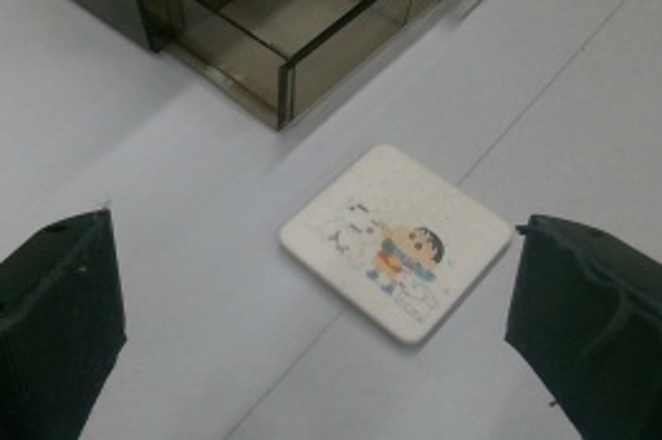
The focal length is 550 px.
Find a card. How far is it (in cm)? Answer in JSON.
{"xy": [392, 236], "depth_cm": 18.1}
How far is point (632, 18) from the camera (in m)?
0.232
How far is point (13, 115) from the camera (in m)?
0.215
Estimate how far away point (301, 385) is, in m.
0.162
